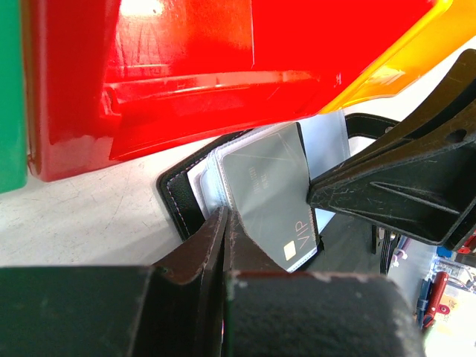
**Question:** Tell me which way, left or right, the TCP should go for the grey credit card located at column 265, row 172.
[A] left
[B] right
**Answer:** [B]

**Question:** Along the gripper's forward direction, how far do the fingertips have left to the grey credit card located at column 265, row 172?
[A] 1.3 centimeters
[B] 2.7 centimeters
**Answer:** [B]

